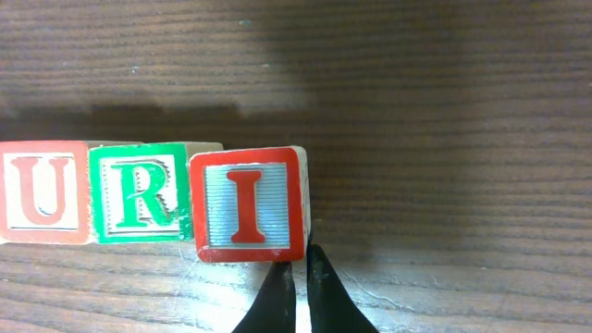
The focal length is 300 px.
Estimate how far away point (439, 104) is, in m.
0.102
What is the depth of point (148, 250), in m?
0.116
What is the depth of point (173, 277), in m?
0.115
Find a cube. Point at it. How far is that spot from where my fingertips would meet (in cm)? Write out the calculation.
Where the fingertips would meet: pixel (292, 275), depth ≈ 9.5 cm
Cube: pixel (250, 181), depth ≈ 7.8 cm
Forward = object depth − fingertip depth = 7.8 − 9.5 = -1.7 cm
Right of the fingertips ≈ -1.1 cm
Down from the fingertips ≈ -3.1 cm
Distance = √(forward² + right² + down²) = √((-1.7)² + (-1.1)² + (-3.1)²) = 3.7 cm
